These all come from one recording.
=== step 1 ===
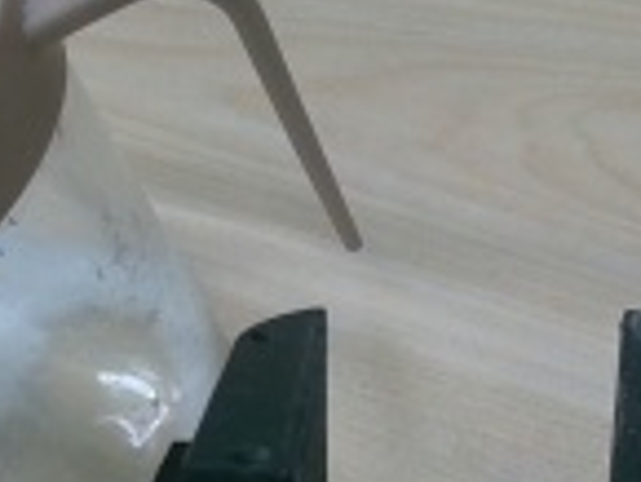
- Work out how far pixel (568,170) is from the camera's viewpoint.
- I'd estimate 20.3 cm.
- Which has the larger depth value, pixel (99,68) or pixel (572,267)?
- My answer is pixel (99,68).
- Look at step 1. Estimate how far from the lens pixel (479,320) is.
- Estimated at 18.4 cm.
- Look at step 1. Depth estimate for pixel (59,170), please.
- Depth: 12.8 cm.
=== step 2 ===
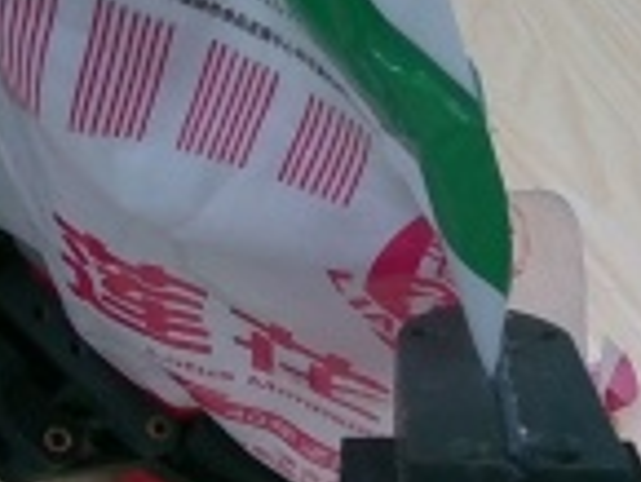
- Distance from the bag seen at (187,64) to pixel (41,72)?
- 1.8 cm or so.
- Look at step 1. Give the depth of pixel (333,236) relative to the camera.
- 20.7 cm.
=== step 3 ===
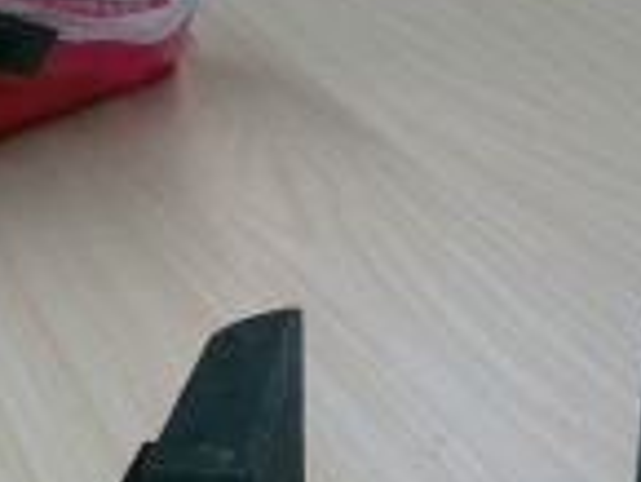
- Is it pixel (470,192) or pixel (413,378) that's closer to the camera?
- It's pixel (413,378).
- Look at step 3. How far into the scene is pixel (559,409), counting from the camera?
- Approximately 31.6 cm.
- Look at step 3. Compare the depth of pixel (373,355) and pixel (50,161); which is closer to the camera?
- The nearer one is pixel (373,355).
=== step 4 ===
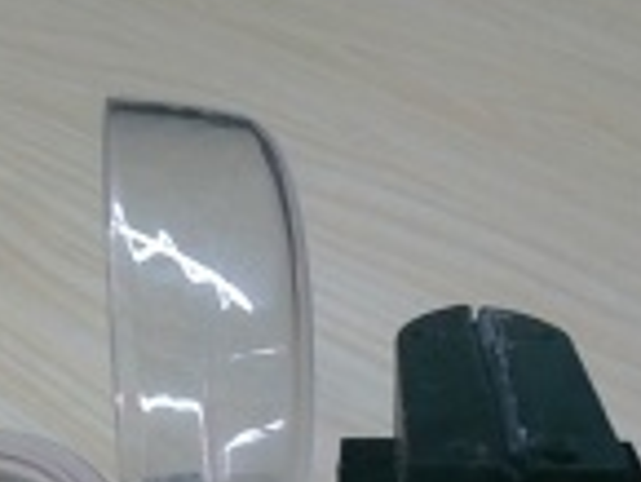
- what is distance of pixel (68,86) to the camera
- Close to 44.5 cm.
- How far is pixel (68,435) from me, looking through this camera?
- Looks like 30.8 cm.
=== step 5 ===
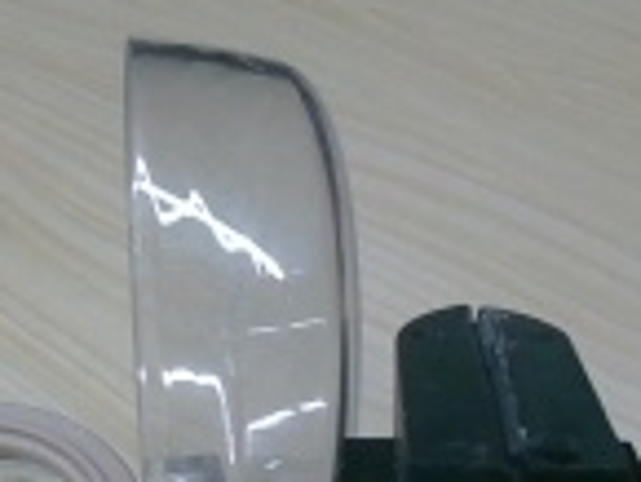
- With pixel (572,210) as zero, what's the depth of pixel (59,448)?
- Around -15.8 cm, I think.
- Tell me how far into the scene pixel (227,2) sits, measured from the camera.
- Roughly 44.5 cm from the viewpoint.
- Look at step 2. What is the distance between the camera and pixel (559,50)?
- Around 36.8 cm.
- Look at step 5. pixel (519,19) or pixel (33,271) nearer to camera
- Should be pixel (33,271).
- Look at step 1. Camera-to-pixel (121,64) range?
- It's roughly 26.4 cm from the lens.
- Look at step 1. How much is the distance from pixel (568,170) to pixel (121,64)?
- I get 12.6 cm.
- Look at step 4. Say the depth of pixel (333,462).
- It's 28.9 cm away.
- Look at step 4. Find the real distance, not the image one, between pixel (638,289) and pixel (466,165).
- ~8.9 cm
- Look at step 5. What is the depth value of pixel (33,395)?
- Looks like 30.3 cm.
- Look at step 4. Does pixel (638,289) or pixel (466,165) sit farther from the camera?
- Pixel (466,165) is deeper.
